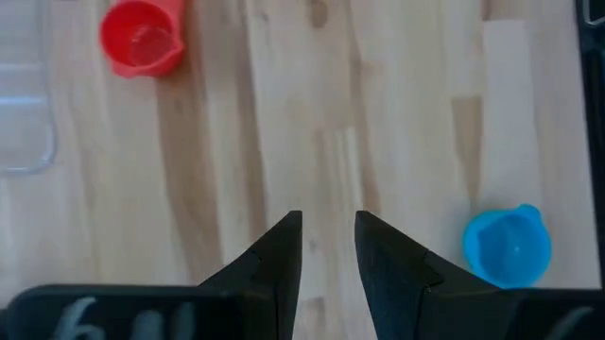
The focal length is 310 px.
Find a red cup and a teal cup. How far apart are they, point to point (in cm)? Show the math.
Red cup: pixel (142, 35), depth ≈ 26.2 cm
Teal cup: pixel (508, 246), depth ≈ 26.6 cm
Difference in the image plane ≈ 36.8 cm
Depth difference = 26.6 - 26.2 = 0.4 cm
Distance = √(difference in the image plane² + depth difference²) = √(36.8² + 0.4²) = 36.8 cm
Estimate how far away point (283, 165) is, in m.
0.281
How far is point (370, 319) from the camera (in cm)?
28.8
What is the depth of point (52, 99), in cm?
26.7
